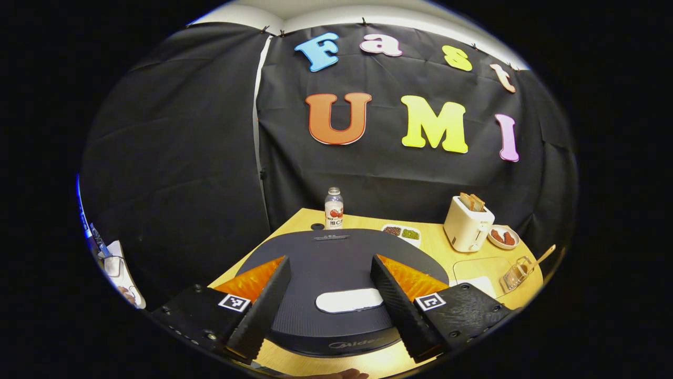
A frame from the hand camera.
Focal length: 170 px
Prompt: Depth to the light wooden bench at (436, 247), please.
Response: 0.475 m

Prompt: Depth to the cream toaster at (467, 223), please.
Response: 0.384 m

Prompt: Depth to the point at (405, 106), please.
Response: 0.619 m

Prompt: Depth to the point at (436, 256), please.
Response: 0.433 m

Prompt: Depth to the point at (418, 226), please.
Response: 0.633 m

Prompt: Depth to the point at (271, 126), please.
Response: 0.769 m

